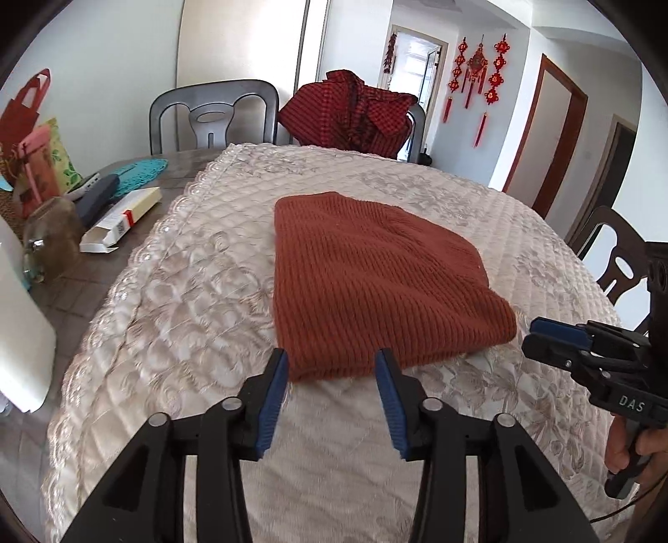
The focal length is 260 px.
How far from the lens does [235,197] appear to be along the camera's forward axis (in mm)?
319

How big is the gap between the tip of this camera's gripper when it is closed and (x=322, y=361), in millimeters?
13

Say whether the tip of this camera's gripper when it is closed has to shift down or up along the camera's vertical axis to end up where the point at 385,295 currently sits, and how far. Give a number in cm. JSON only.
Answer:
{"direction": "up", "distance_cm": 3.0}

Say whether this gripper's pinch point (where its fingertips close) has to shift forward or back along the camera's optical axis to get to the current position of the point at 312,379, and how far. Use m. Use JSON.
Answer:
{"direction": "forward", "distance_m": 0.023}

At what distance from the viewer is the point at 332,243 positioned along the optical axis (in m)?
0.19

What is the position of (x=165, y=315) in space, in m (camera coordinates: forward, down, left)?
(0.173, 0.022, 0.130)

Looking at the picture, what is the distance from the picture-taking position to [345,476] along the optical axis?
0.380ft

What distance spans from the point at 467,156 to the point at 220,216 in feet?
9.46

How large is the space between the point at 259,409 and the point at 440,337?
0.396 feet

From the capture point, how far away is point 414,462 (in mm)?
124

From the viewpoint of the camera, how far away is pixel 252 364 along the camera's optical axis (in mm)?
160

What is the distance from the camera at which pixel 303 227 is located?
0.20m

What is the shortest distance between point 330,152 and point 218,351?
51.1cm

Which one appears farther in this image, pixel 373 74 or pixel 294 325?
pixel 373 74

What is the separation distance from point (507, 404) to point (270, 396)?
18.4cm

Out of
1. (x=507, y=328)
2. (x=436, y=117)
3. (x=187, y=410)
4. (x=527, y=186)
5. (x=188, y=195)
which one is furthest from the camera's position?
(x=436, y=117)

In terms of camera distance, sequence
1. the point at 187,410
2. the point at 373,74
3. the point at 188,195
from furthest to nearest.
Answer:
1. the point at 373,74
2. the point at 188,195
3. the point at 187,410

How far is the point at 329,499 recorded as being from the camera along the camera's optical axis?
0.10m

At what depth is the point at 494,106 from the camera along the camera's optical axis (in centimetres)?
163.9

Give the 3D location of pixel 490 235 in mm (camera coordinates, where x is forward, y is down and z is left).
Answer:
(353, -85, -262)

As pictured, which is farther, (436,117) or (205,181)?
(436,117)

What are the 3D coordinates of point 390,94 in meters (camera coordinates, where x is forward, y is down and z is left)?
(0.656, -0.637, -0.202)

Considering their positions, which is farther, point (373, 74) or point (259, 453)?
point (373, 74)

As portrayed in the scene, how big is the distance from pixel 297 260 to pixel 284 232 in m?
0.04

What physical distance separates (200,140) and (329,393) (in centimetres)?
76.9

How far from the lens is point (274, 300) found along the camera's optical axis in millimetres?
165

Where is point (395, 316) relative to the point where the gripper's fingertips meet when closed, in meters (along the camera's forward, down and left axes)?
(0.023, -0.017, -0.041)
